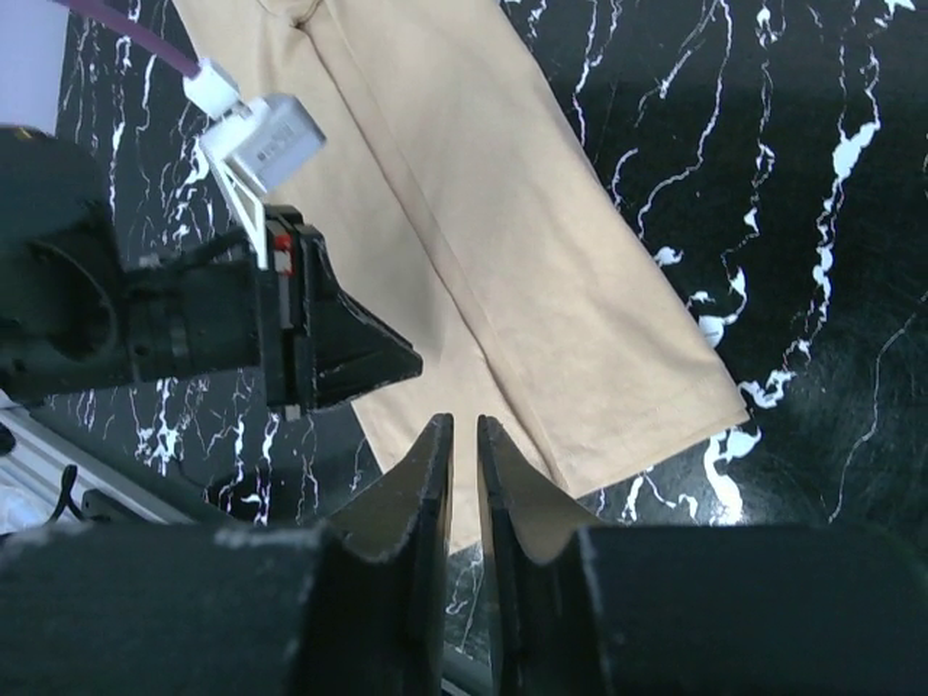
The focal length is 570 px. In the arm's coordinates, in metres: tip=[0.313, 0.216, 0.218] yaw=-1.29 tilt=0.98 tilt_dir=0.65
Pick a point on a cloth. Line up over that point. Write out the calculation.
Cloth: pixel (453, 195)
Spot straight below the gripper: (632, 392)
Offset right in the picture ≈ -0.113 m
Offset up in the picture ≈ 0.127 m
Picture right, in the arm's axes = (cos(yaw), sin(yaw)) = (cos(-1.29), sin(-1.29)) = (0.277, -0.961)
Picture up, in the arm's axes = (-sin(yaw), cos(yaw)) = (0.961, 0.277)
Move = offset right × picture right + offset up × picture up = -0.113 × (0.277, -0.961) + 0.127 × (0.961, 0.277) = (0.091, 0.144) m
New position = tip + move = (0.313, 0.216) + (0.091, 0.144) = (0.404, 0.360) m
Length of the move = √(0.091² + 0.144²) = 0.170 m
Lined up before moving (within 0.02 m)? 0.170 ≥ 0.02, so no
